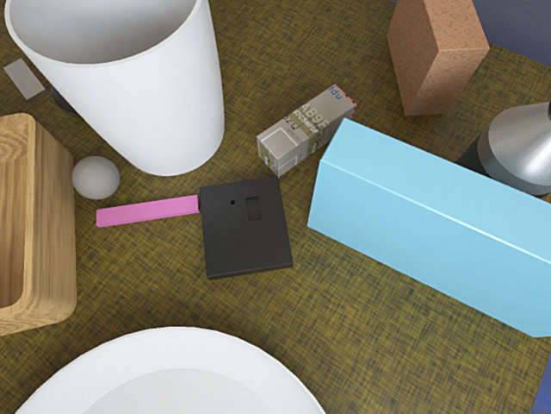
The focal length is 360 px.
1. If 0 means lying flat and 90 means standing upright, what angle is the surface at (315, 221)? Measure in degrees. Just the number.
90
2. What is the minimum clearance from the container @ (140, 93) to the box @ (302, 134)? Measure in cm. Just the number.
4
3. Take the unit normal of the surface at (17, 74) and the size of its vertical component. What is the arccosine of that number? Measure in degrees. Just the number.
0
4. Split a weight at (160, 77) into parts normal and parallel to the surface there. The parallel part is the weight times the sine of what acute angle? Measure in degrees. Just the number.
89
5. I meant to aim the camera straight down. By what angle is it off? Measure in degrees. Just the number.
22
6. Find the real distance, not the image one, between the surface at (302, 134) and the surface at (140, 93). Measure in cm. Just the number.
16
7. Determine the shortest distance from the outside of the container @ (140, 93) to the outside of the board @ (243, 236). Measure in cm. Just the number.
3
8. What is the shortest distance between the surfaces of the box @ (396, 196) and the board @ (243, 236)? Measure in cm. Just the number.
2
